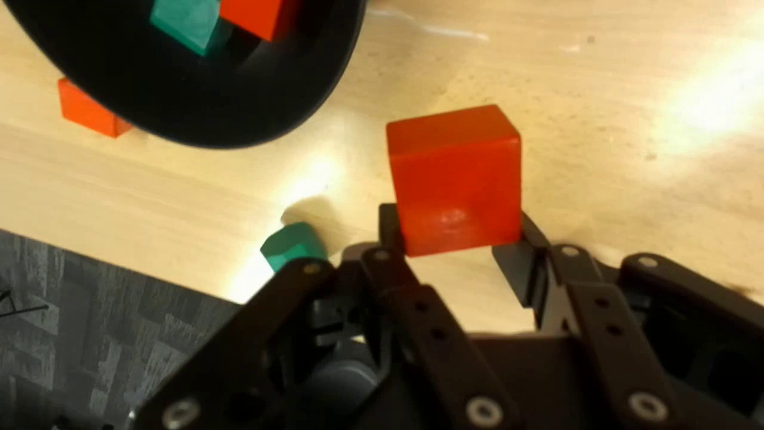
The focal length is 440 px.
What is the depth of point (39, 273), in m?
1.975
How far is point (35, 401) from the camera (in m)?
2.789
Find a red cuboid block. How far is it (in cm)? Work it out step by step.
Location: (456, 185)
Opposite edges: (449, 112), (469, 248)
Apparent size = sqrt((469 - 449)^2 + (248 - 112)^2) = 137 px
Physical size ≈ 4.3 cm
Distance = focal length * physical size / apparent size = 440 * 4.3 / 137 = 13.8 cm
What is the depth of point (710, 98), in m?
0.215
